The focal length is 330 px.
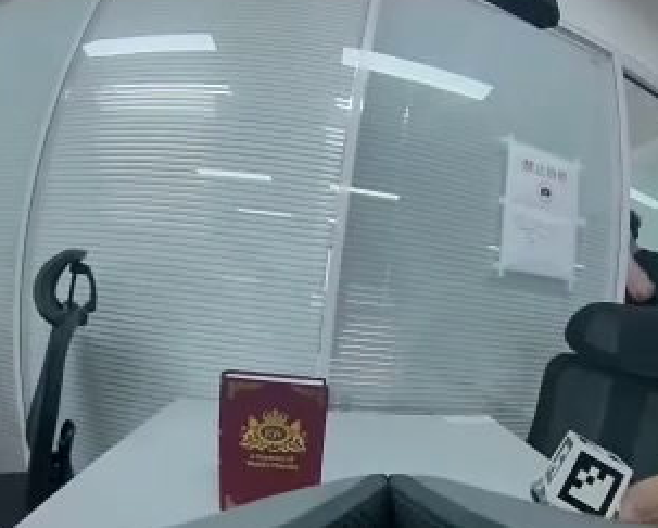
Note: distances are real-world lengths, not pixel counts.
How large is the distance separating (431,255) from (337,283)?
0.303 m

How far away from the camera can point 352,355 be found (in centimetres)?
95.9

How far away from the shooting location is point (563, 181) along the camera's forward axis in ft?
3.326

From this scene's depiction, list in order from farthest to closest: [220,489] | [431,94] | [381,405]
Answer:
[431,94] > [381,405] > [220,489]

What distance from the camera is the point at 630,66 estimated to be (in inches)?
42.52

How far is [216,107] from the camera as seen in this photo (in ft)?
3.349

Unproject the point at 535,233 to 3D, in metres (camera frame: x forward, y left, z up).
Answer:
(0.993, -0.695, 0.123)

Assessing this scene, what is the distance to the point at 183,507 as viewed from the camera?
16.80 inches

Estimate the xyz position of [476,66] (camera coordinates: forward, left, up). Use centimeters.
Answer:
(105.2, -50.2, 73.7)

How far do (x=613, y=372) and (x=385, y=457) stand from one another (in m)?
0.575

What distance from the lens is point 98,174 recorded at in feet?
3.281

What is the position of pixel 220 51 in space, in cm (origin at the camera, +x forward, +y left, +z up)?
(103.9, 37.9, 71.6)

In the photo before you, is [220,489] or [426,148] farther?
[426,148]

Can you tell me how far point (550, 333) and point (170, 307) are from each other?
1.259 meters

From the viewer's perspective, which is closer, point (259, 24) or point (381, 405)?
point (381, 405)

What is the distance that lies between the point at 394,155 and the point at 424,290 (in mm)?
434

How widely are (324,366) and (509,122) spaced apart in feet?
3.417

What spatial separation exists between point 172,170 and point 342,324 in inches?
27.70

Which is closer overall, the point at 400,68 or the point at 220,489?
the point at 220,489

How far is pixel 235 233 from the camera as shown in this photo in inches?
38.90

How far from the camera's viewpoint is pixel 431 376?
0.956 m

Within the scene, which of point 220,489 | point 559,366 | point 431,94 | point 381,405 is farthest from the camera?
point 431,94

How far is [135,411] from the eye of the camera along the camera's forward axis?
36.98 inches
